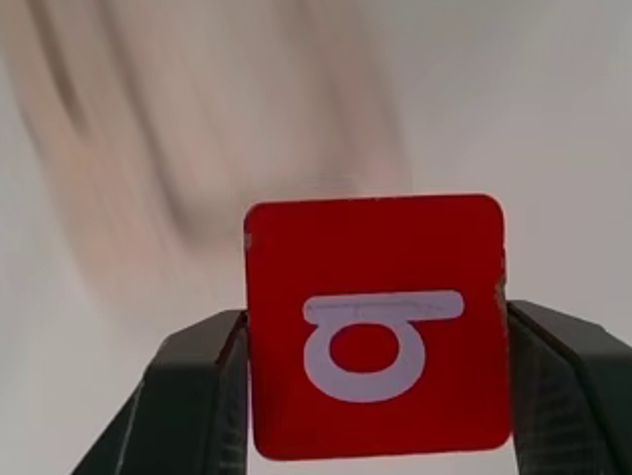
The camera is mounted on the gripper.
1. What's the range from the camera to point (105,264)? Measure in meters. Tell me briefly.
Point (105,264) appears at a camera distance of 0.163 meters.
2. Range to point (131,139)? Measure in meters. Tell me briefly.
The depth of point (131,139) is 0.162 meters.
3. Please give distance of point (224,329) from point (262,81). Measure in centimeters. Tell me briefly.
The direct distance between point (224,329) and point (262,81) works out to 8.4 centimeters.
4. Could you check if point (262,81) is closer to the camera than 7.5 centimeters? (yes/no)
No
